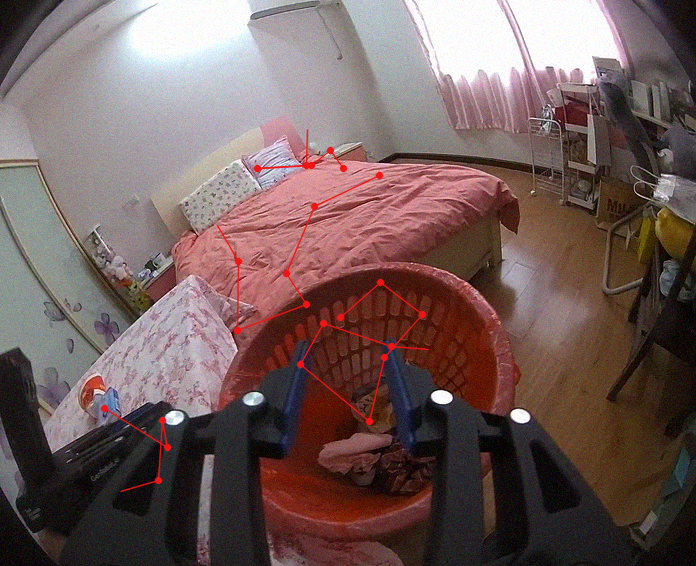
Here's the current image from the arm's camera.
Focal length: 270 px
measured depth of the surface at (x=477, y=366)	0.22 meters.
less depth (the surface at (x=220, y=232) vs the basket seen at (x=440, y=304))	The basket seen at (x=440, y=304).
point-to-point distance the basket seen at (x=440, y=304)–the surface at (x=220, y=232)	1.83 meters.
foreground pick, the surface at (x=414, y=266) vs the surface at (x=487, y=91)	The surface at (x=414, y=266).
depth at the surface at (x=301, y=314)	0.33 meters.
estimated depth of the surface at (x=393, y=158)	3.07 meters.
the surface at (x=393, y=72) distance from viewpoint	2.17 meters.
